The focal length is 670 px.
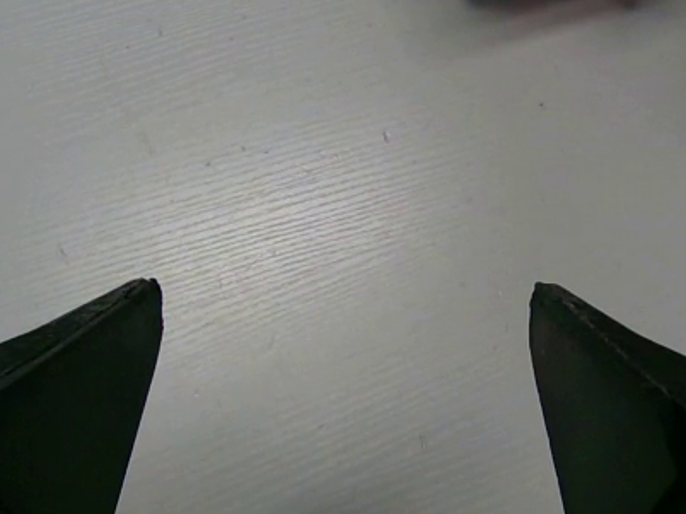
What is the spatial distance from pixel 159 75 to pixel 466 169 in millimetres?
163

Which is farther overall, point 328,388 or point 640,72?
point 640,72

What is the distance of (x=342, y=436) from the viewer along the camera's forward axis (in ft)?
1.035

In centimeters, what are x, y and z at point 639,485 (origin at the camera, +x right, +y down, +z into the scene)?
(4.0, 3.0, 8.9)

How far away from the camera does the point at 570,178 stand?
1.160ft

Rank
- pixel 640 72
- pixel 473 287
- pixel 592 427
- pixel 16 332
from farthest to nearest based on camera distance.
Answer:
pixel 640 72 > pixel 473 287 > pixel 16 332 > pixel 592 427

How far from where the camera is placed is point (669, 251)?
0.354 metres

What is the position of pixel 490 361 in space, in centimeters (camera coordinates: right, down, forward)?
(7.3, 5.1, 33.1)

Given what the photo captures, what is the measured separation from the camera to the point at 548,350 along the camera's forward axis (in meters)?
0.134

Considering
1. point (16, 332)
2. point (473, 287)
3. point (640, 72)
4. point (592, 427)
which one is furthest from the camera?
point (640, 72)

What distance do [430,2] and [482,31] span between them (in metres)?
0.032

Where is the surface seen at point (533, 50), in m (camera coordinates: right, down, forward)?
(0.106, -0.115, 0.364)

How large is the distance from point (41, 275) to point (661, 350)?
0.916ft

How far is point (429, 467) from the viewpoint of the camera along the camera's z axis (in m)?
0.318

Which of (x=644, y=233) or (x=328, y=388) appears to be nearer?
(x=328, y=388)

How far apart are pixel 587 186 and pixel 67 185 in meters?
0.264

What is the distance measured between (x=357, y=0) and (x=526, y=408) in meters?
0.229

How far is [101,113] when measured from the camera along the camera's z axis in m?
0.326

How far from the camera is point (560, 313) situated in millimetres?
125

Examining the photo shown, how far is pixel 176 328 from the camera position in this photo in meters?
0.314

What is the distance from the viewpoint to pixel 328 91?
344 mm

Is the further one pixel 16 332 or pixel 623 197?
pixel 623 197

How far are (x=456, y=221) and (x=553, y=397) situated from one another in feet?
0.709
